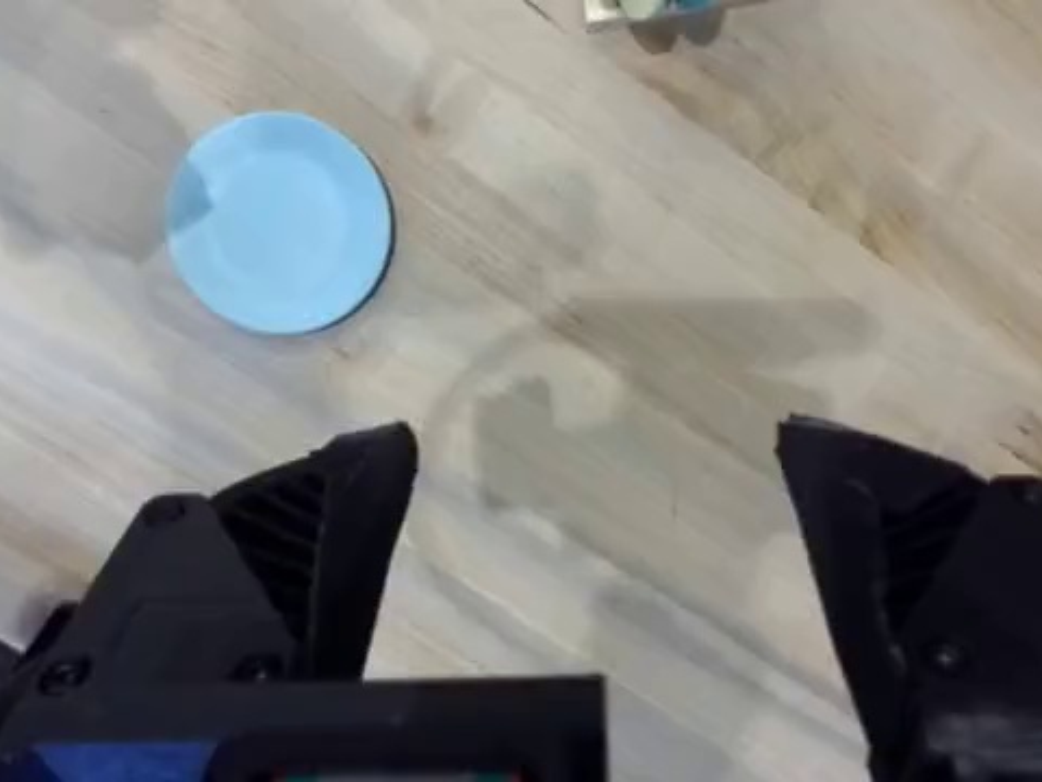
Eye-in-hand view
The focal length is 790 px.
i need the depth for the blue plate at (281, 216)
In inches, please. I'd estimate 16.4 inches.
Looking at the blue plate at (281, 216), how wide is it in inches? 4.6 inches, roughly.
